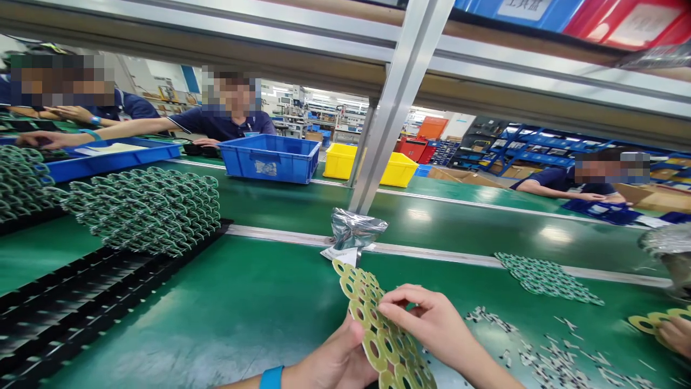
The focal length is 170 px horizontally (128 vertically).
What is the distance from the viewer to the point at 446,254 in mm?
479

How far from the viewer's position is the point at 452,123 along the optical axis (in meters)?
4.67

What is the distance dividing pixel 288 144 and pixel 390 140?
0.97m

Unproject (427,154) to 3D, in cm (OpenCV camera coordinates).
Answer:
(238.6, -174.2, 513.4)

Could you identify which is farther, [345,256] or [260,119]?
[260,119]

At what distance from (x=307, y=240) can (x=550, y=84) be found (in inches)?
21.51

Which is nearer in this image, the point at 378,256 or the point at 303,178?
the point at 378,256

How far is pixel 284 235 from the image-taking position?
433 mm

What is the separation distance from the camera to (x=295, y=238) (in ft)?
1.42

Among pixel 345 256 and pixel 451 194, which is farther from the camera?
pixel 451 194

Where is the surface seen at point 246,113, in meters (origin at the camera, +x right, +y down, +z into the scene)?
(-0.590, -0.650, 0.978)

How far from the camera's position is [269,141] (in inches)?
39.76

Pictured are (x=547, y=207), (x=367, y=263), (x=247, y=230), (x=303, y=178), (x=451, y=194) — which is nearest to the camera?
(x=367, y=263)

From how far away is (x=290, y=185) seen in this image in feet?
2.49

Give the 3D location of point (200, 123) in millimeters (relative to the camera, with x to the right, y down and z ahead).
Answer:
(-839, -563, 959)

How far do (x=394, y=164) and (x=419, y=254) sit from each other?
21.57 inches

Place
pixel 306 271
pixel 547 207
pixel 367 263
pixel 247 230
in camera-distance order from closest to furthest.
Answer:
pixel 306 271
pixel 367 263
pixel 247 230
pixel 547 207

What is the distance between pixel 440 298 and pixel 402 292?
42 mm

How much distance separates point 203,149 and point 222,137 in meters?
0.22

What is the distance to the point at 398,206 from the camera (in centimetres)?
215.6

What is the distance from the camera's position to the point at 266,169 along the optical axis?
69.4cm

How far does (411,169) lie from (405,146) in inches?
169.69

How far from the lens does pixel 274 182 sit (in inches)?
29.79
